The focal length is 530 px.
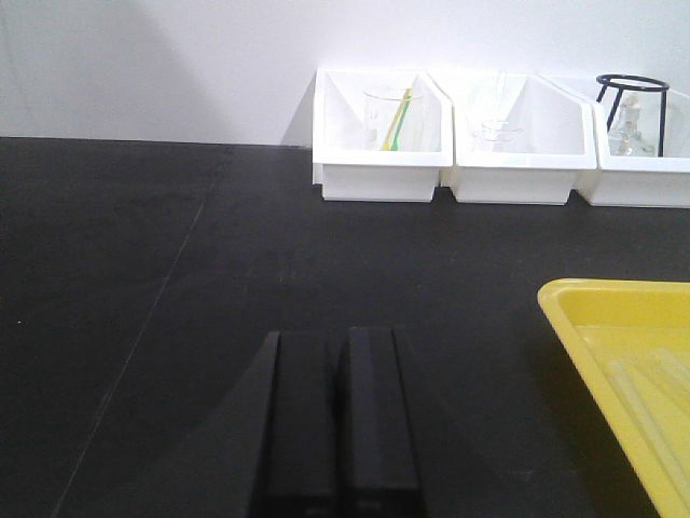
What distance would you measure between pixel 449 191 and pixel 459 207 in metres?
0.049

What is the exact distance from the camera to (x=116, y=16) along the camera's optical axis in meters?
0.719

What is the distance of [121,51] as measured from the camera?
739mm

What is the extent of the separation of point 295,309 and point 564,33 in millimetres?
578

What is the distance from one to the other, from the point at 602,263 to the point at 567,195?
137mm

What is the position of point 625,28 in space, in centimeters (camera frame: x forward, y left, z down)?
(73.6, -40.4, -28.6)

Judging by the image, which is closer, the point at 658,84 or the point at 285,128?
the point at 658,84

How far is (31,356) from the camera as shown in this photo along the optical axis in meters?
0.368

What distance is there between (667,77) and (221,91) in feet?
2.101

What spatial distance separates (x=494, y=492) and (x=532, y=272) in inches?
17.77

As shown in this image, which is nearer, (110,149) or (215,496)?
(215,496)

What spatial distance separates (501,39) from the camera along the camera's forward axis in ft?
2.431

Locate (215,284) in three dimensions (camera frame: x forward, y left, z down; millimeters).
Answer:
(456, 100, 41)

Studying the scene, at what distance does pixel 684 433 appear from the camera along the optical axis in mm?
326

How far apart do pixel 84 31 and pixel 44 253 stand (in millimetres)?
382

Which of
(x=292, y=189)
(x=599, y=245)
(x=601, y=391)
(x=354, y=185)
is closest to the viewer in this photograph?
(x=601, y=391)

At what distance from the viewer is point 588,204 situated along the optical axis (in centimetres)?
63.5

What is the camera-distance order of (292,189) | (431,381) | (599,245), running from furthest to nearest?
(292,189)
(599,245)
(431,381)

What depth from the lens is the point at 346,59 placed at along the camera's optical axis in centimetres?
74.9

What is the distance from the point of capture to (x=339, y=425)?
85 millimetres

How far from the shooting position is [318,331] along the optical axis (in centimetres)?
40.1

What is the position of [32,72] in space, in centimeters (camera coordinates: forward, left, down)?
(75.0, 41.8, -22.9)

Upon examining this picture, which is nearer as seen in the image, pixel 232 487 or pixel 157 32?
pixel 232 487
